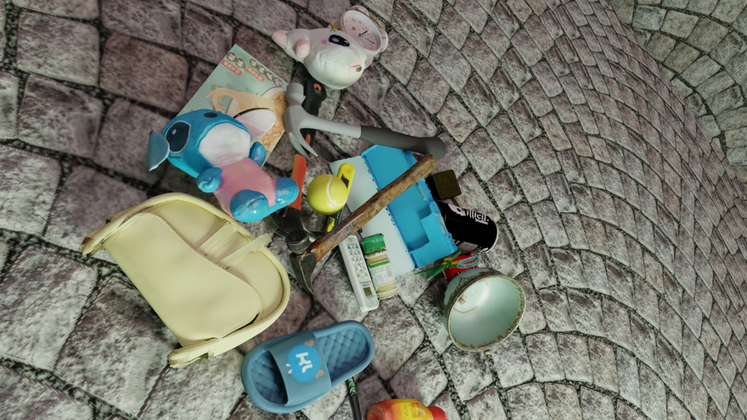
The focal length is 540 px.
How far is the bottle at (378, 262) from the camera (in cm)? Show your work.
Edge pixels: (370, 235), (388, 298)
Real size parallel to the image plane ≈ 11.2 cm
Size in pixels = √((388 − 370)² + (298 − 235)²) = 66 px
Distance from the camera = focal length × real size ÷ size in pixels = 540 × 11.2 ÷ 66 = 91.6 cm
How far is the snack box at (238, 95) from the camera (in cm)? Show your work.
Edge pixels: (203, 82), (284, 132)
Real size parallel to the image plane ≈ 15.1 cm
Size in pixels = √((284 − 203)² + (132 − 82)²) = 95 px
Distance from the camera = focal length × real size ÷ size in pixels = 540 × 15.1 ÷ 95 = 85.8 cm
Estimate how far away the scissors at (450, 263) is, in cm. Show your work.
Edge pixels: (416, 274), (473, 252)
Real size parallel to the image plane ≈ 11.3 cm
Size in pixels = √((473 − 416)² + (274 − 252)²) = 61 px
Distance from the camera = focal length × real size ÷ size in pixels = 540 × 11.3 ÷ 61 = 100.0 cm
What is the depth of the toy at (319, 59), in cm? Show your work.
Edge pixels: (276, 30), (343, 89)
Real size parallel to the image plane ≈ 16.5 cm
Size in pixels = √((343 − 276)² + (89 − 30)²) = 89 px
Distance from the camera = focal length × real size ÷ size in pixels = 540 × 16.5 ÷ 89 = 100.1 cm
